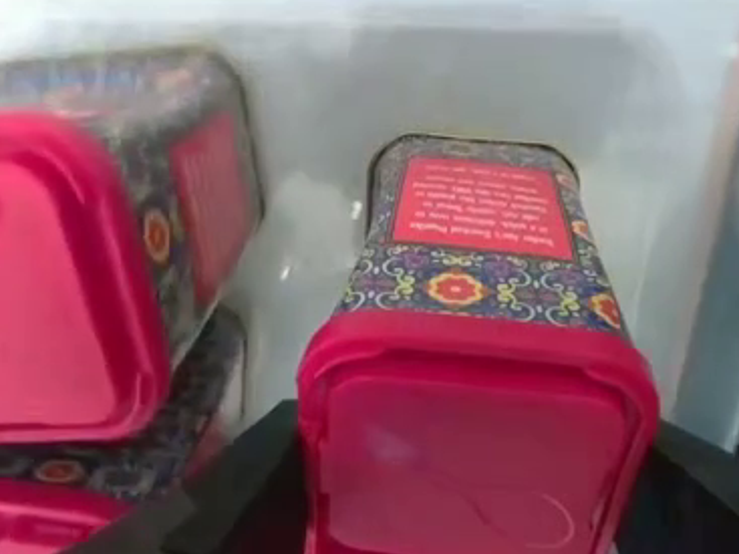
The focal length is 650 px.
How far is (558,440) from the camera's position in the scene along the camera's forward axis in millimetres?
80

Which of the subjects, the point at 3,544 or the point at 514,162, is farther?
the point at 514,162

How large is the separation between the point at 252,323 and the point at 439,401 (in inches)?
4.81

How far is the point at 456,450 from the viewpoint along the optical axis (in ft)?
0.27

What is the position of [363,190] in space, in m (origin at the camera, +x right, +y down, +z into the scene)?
(-0.001, -0.023, 0.176)

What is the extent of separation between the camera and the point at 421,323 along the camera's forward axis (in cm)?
8.3

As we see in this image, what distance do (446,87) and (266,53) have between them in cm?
4.4

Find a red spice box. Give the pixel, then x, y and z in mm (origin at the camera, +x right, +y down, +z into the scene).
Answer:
(476, 409), at (13, 16, 79)

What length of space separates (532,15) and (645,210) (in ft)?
0.20

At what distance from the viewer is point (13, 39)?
161 millimetres

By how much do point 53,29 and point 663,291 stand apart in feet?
0.57

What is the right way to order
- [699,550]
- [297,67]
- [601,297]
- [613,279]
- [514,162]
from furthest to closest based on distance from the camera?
1. [613,279]
2. [297,67]
3. [514,162]
4. [601,297]
5. [699,550]

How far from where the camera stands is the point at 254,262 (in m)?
0.18

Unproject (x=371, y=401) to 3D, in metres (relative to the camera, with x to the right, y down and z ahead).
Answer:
(0.000, 0.016, 0.082)

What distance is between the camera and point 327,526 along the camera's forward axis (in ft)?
0.30

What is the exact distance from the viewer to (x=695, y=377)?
18.7 cm

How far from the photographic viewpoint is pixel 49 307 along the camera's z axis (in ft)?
0.31

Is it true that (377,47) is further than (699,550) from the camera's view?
Yes
